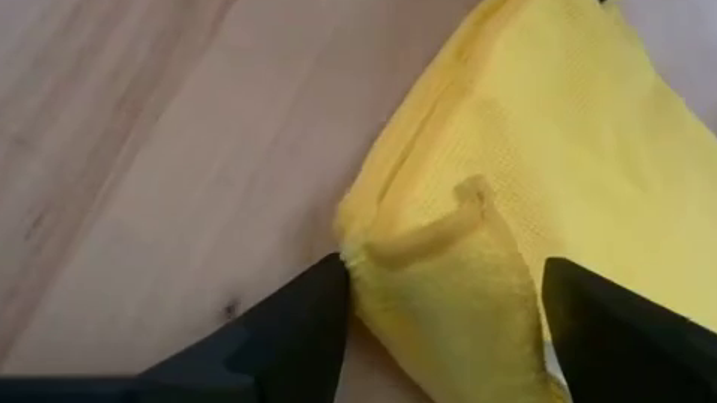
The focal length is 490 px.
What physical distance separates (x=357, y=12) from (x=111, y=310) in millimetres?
90

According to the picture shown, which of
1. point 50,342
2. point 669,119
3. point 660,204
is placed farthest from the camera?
point 669,119

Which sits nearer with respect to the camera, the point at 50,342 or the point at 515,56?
the point at 50,342

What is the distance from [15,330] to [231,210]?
3.8cm

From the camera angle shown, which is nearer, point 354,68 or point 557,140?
point 354,68

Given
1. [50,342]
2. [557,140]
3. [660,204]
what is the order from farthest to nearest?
[660,204]
[557,140]
[50,342]

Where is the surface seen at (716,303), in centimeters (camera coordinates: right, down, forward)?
(12.9, 3.7, 16.5)

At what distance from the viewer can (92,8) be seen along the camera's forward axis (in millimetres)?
94

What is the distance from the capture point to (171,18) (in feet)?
0.333

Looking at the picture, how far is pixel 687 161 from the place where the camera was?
0.618 feet

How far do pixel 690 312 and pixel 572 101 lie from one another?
82 mm

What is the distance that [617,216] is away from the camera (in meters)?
0.148

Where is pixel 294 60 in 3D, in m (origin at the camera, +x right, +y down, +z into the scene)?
(-0.015, -0.032, 0.114)

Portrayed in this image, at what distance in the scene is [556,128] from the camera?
14.5 cm

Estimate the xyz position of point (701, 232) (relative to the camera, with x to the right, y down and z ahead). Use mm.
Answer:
(131, 12, 175)

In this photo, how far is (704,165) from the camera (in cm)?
19.5

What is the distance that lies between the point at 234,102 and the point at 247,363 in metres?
0.058

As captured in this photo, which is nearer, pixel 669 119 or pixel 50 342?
pixel 50 342

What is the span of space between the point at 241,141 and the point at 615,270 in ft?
0.371

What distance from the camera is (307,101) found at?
112 mm

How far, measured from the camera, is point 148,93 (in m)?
0.095

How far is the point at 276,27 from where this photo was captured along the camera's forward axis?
0.114m
